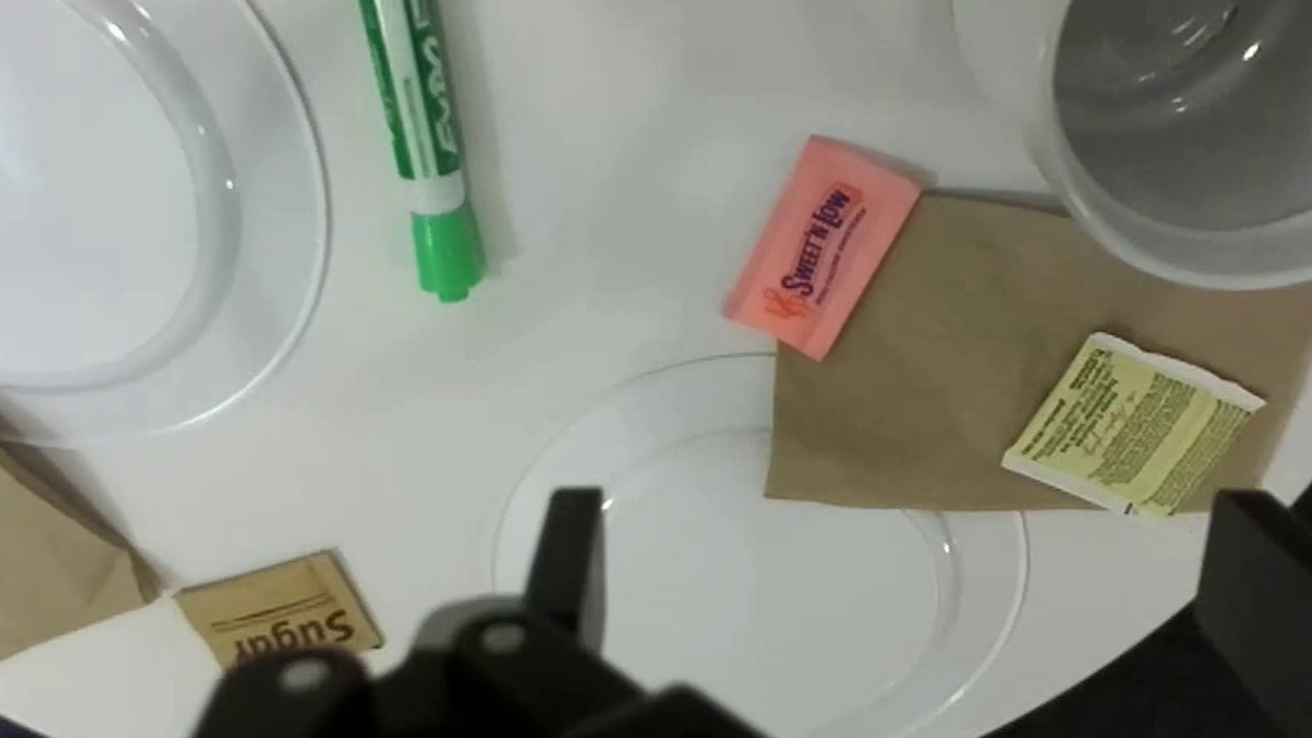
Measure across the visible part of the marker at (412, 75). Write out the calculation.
True size ≈ 1.9 cm
Edges: (376, 83), (449, 69)
Size in pixels = √((449 - 376)² + (83 - 69)²) = 74 px
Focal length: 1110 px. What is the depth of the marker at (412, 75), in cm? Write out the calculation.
Distance = focal length × true size / size in pixels = 1110 × 1.9 / 74 = 28.5 cm
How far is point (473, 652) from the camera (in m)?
0.113
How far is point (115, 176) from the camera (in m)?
0.311
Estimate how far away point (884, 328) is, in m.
0.341
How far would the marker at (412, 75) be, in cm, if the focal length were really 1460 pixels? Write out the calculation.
Distance = focal length × true size / size in pixels = 1460 × 1.9 / 74 = 37.5 cm
